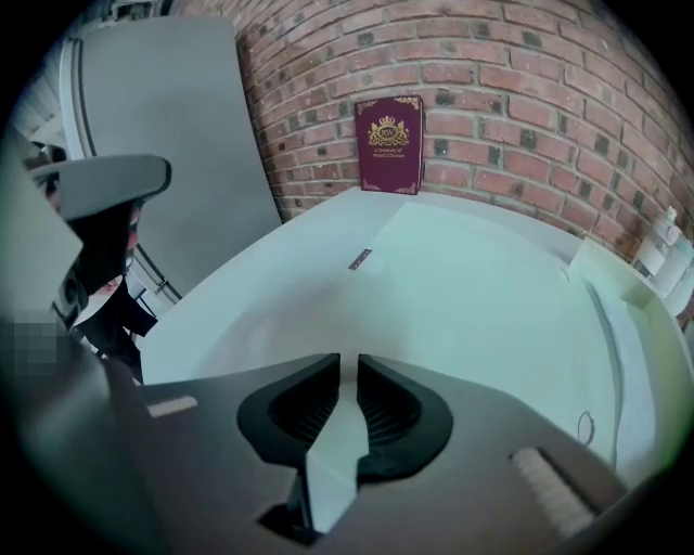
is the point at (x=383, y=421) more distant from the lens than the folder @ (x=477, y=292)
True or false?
False.
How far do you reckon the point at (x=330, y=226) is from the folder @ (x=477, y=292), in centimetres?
24.2 centimetres.
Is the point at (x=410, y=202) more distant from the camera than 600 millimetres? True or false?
False.
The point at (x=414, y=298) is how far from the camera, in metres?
0.155 metres.
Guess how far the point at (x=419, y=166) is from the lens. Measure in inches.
11.9 inches.
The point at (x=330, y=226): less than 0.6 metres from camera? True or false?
True.
